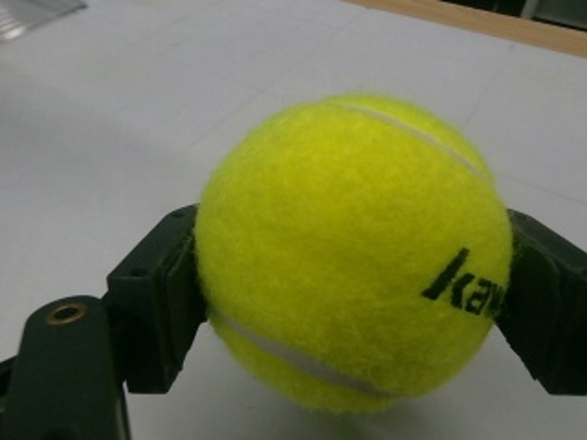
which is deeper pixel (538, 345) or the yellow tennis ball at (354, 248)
Pixel (538, 345) is further away.

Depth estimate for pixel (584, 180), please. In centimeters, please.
Depth: 18.8 cm.

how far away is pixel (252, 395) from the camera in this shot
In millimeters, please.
131 mm or so.

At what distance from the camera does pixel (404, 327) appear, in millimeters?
Its depth is about 52 mm.

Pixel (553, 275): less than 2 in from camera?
no

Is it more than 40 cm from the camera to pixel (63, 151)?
no

